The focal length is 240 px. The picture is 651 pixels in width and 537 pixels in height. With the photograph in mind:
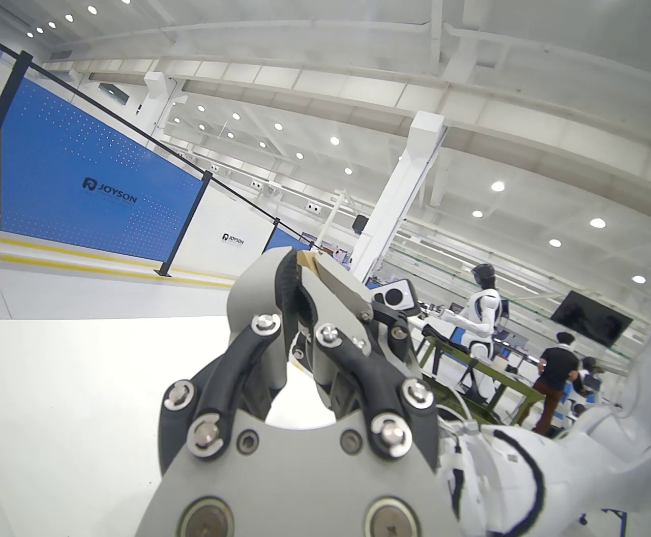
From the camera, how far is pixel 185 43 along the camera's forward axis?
5704 millimetres

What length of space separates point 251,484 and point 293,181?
839.3 cm

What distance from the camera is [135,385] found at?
0.34 metres

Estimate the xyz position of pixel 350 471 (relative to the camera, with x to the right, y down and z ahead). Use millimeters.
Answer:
(11, 54, 63)

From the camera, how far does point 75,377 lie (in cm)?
29.9

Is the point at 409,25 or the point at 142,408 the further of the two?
the point at 409,25

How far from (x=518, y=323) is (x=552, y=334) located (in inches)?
34.75

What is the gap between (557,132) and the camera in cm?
329.9

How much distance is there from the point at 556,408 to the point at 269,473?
4.19 metres

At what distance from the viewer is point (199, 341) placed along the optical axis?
1.748 ft

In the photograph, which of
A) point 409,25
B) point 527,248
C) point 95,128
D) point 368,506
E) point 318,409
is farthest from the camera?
point 527,248

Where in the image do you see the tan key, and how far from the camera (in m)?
(306, 261), 0.151 m

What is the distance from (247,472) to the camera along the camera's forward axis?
0.06 meters

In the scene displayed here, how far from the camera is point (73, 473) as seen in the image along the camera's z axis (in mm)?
203

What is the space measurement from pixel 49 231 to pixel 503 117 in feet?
18.87

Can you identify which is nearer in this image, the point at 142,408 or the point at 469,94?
the point at 142,408

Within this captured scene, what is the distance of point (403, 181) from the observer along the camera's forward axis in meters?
4.24

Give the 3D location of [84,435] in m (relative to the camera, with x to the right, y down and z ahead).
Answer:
(-0.245, 0.180, 0.243)
